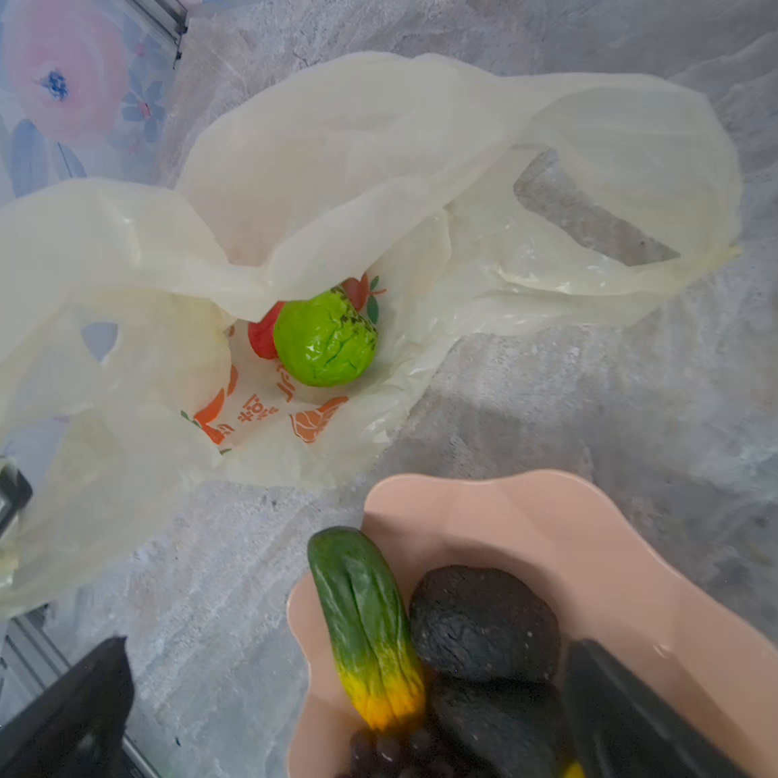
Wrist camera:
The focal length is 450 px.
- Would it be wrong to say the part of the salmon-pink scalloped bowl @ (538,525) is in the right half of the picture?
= no
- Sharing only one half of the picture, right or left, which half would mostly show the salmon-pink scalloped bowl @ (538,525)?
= right
